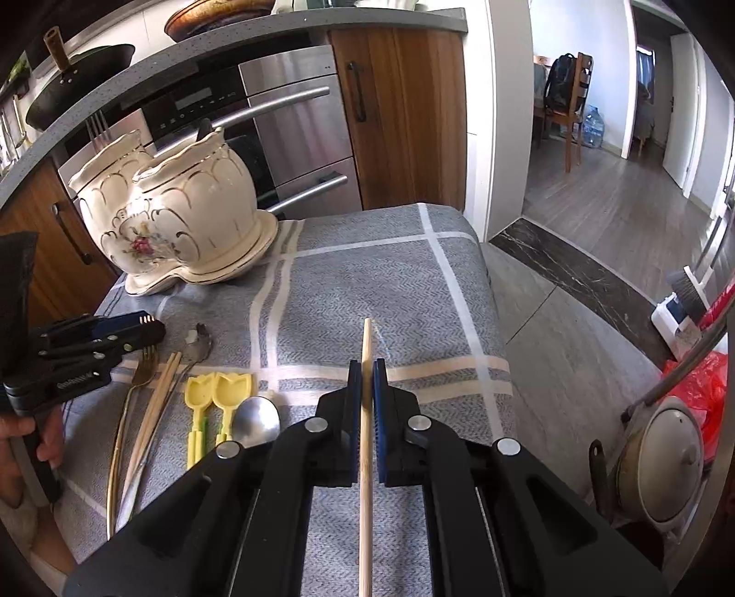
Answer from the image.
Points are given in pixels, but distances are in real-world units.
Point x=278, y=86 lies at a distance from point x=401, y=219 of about 431 mm.
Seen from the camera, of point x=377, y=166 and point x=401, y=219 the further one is point x=377, y=166.
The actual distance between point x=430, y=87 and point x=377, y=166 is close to 286 mm.
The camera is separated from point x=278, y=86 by 411 mm.
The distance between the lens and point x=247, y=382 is 152 mm.
